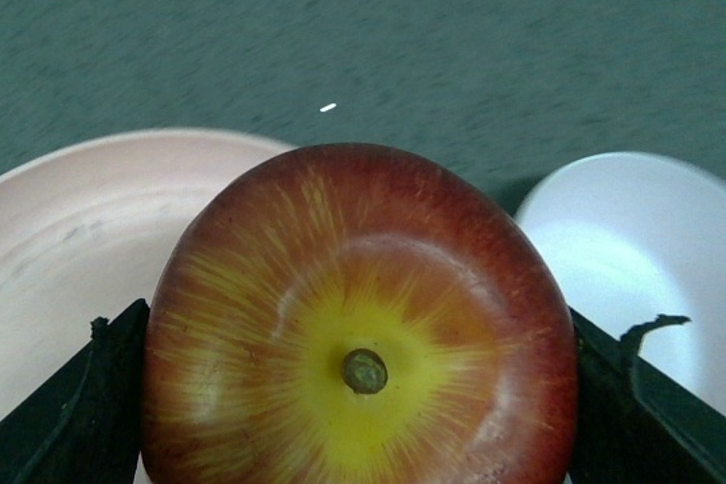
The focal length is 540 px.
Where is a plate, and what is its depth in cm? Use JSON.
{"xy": [63, 239], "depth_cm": 19.6}
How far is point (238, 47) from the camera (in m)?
0.257
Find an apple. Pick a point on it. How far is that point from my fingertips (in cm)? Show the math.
Where the fingertips would meet: pixel (349, 322), depth ≈ 10.2 cm
Apple: pixel (359, 371), depth ≈ 7.4 cm
Ahead = object depth − fingertip depth = 7.4 − 10.2 = -2.8 cm
Right of the fingertips ≈ -0.1 cm
Down from the fingertips ≈ 0.2 cm
Total distance = √(ahead² + right² + down²) = √((-2.8)² + (-0.1)² + 0.2²) = 2.8 cm
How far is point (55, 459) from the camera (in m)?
0.063
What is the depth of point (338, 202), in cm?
8.1
